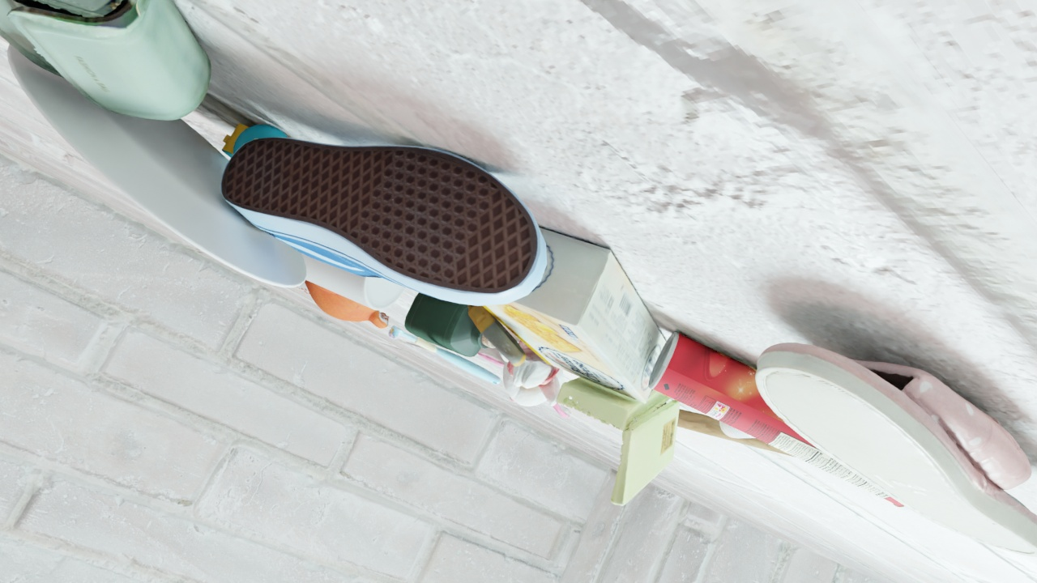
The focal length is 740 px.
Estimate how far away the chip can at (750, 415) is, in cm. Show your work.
Edges: (651, 375), (899, 503)
True size across the line of sight ≈ 21.9 cm
Apparent size = sqrt((899 - 651)^2 + (503 - 375)^2) = 279 px
Distance from the camera = focal length * true size / apparent size = 740 * 21.9 / 279 = 58.1 cm
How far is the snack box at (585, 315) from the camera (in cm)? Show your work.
Edges: (504, 304), (644, 401)
True size across the line of sight ≈ 13.3 cm
Apparent size = sqrt((644 - 504)^2 + (401 - 304)^2) = 170 px
Distance from the camera = focal length * true size / apparent size = 740 * 13.3 / 170 = 57.9 cm
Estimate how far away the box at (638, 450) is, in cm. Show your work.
Edges: (616, 392), (616, 505)
True size across the line of sight ≈ 10.6 cm
Apparent size = 505 - 392 = 113 px
Distance from the camera = focal length * true size / apparent size = 740 * 10.6 / 113 = 69.4 cm
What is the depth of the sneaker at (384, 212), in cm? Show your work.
Edges: (232, 155), (548, 264)
True size across the line of sight ≈ 22.2 cm
Apparent size = sqrt((548 - 232)^2 + (264 - 155)^2) = 334 px
Distance from the camera = focal length * true size / apparent size = 740 * 22.2 / 334 = 49.2 cm
